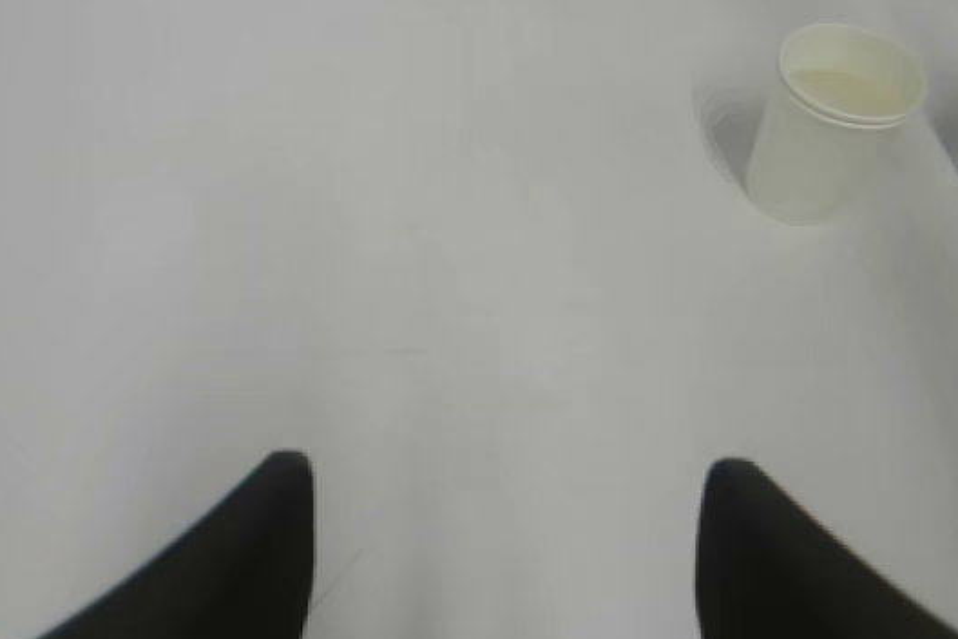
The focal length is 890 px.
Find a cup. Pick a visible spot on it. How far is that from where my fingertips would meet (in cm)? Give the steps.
Where the fingertips would meet: at (516, 491), depth ~ 12.0 cm
Cup: at (848, 87), depth ~ 45.8 cm
Ahead = object depth - fingertip depth = 45.8 - 12.0 = 33.8 cm
Right of the fingertips ~ 17.6 cm
Down from the fingertips ~ -11.9 cm
Distance = sqrt(ahead**2 + right**2 + down**2) = sqrt(33.8**2 + 17.6**2 + (-11.9)**2) = 39.9 cm
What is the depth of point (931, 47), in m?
0.586
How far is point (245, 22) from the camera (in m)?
0.537
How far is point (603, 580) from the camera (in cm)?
34.2
